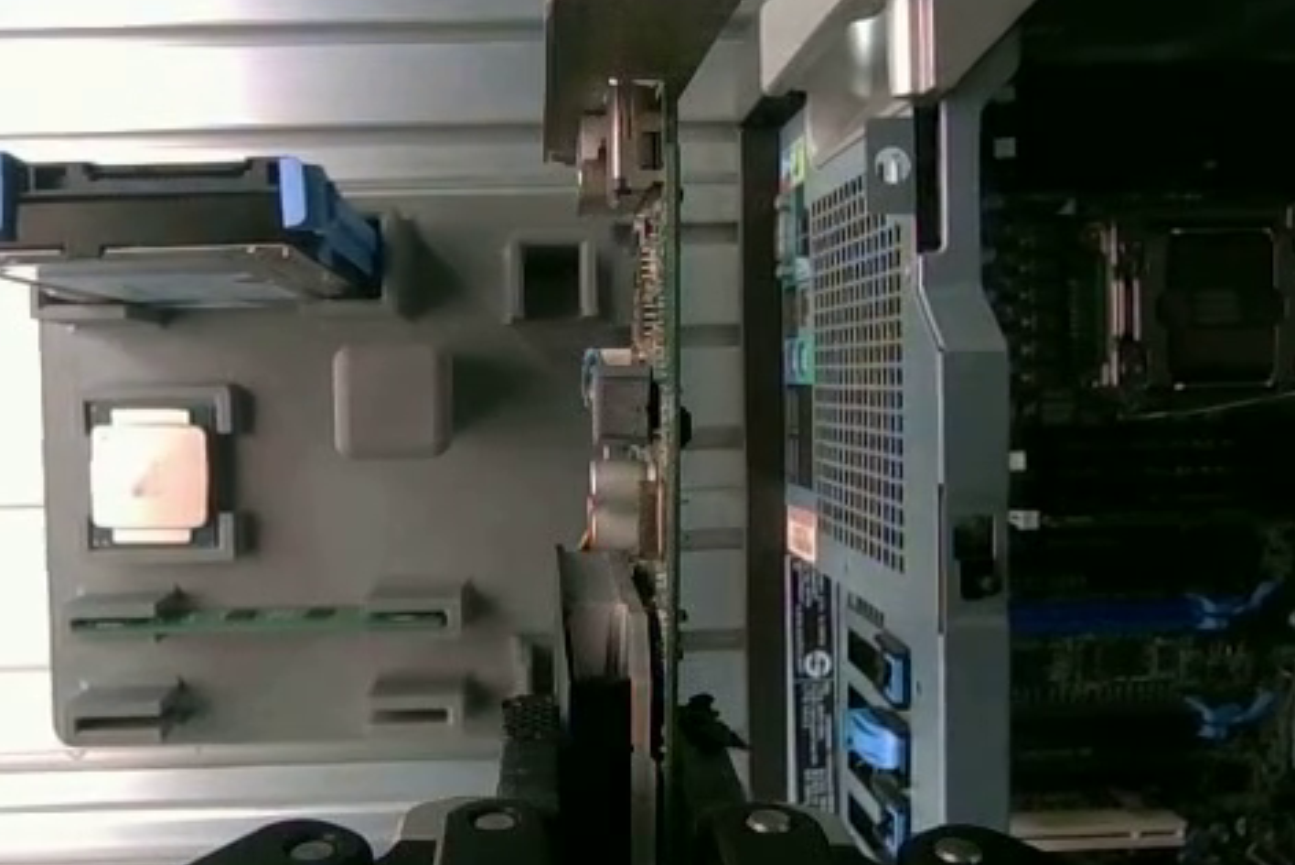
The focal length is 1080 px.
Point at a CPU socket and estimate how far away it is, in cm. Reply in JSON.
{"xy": [1214, 292], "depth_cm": 40.5}
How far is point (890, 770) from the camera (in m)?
0.289
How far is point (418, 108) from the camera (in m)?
0.418
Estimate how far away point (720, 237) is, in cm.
42.2
